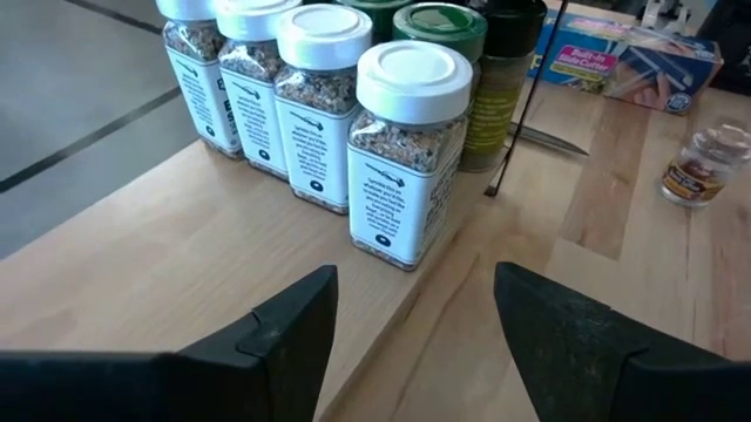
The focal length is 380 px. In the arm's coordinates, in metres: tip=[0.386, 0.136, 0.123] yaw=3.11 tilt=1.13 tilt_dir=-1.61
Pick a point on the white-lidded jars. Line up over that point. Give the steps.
White-lidded jars: pixel (410, 152)
Spot straight below the gripper: (392, 420)
Offset right in the image: about 0.003 m
Offset up in the image: about 0.063 m
Image right, in the arm's axes = (cos(yaw), sin(yaw)) = (cos(3.11), sin(3.11)) = (-1.000, 0.032)
Image up, in the arm's axes = (-sin(yaw), cos(yaw)) = (-0.032, -1.000)
Move = offset right * image right + offset up * image up = 0.003 * (-1.000, 0.032) + 0.063 * (-0.032, -1.000) = (-0.005, -0.063) m
Target = tip + move = (0.386, 0.136) + (-0.005, -0.063) = (0.381, 0.073) m
Length of the move = sqrt((-0.005)^2 + (-0.063)^2) = 0.063 m
Lined up before the move (within 0.02 m)? 0.063 >= 0.02, so no
